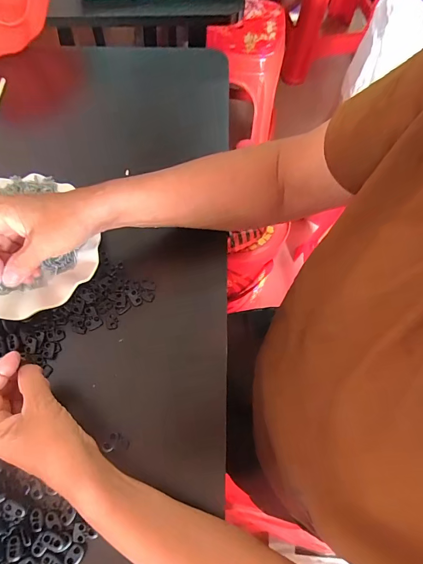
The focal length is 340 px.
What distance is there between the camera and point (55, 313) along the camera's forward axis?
362mm

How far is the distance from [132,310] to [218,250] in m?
0.129

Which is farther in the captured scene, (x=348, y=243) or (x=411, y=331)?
(x=348, y=243)

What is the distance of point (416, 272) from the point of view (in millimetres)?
231

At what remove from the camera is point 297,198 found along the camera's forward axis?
402 mm

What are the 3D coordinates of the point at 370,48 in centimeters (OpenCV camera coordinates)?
(30.7, -43.6, 82.9)

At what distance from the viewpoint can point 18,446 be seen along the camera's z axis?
0.751 ft

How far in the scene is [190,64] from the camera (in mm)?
624

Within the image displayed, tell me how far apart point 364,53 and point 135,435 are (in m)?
0.886

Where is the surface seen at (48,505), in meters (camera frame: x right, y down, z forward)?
(-0.157, 0.215, 0.267)

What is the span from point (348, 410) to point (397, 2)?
0.811 meters

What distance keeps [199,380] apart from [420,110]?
30.1 cm

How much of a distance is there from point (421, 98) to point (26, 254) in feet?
1.047

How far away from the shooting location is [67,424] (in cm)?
24.6

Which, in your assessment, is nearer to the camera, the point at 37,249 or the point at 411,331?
the point at 411,331

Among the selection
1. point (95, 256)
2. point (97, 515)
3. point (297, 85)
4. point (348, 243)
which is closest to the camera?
point (97, 515)

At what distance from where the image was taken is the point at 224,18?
0.642 metres

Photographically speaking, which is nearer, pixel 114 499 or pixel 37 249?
pixel 114 499

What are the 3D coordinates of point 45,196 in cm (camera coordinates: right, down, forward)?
(-15.8, -7.2, 32.7)

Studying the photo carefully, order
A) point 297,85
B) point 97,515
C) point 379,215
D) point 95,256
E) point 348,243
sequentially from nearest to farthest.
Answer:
point 97,515 → point 379,215 → point 348,243 → point 95,256 → point 297,85

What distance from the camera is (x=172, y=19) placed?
25.44 inches

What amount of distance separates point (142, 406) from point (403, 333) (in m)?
0.275

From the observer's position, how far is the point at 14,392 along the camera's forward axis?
0.940 feet
